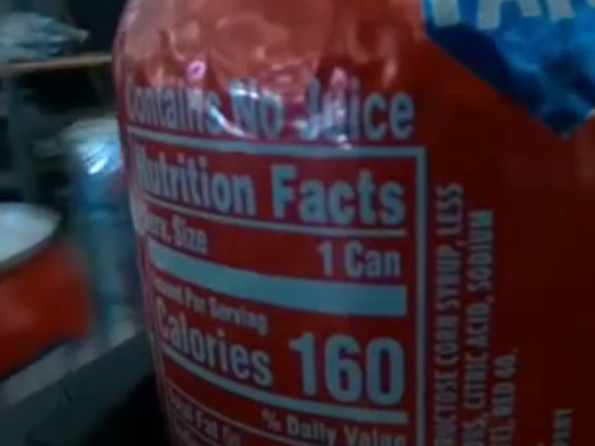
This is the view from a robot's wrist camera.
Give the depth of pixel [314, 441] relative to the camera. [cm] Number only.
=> 6.1
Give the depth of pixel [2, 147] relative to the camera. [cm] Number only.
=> 381.8
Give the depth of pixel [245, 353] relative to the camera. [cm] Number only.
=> 6.1
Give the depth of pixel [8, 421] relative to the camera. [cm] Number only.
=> 6.7
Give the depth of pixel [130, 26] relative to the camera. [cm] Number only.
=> 6.5
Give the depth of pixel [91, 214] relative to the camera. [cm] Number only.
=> 22.2
